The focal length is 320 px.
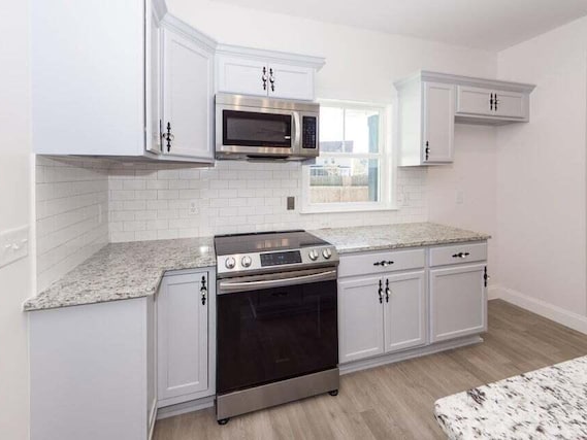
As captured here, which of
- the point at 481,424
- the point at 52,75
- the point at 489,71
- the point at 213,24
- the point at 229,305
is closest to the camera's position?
the point at 481,424

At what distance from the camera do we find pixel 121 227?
239 centimetres

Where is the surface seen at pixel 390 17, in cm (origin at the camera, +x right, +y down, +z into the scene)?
(85, -178, 284)

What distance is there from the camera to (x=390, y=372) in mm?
2368

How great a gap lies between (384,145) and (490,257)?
187 cm

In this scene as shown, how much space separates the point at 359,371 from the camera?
237 centimetres

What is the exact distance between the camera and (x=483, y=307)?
2.73m

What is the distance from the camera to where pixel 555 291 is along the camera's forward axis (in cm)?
321

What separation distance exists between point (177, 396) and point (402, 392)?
1.42m

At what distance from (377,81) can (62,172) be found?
2.69 m

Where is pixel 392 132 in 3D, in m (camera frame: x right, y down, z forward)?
(0.97, -0.86, 3.18)

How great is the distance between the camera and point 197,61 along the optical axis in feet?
6.67

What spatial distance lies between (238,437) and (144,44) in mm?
2097

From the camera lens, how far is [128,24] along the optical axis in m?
1.49

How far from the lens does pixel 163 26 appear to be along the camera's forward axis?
179 centimetres

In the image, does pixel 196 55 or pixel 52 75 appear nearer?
pixel 52 75

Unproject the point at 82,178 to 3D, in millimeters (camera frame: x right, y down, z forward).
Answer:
(-1244, -243, 1881)

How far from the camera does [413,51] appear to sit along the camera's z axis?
10.7ft

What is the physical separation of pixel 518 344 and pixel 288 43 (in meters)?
3.23

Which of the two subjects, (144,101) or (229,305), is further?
(229,305)

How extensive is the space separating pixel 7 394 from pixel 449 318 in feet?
8.89

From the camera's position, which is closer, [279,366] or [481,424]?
[481,424]

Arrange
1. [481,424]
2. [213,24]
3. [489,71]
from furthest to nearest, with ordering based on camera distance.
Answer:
[489,71] > [213,24] > [481,424]
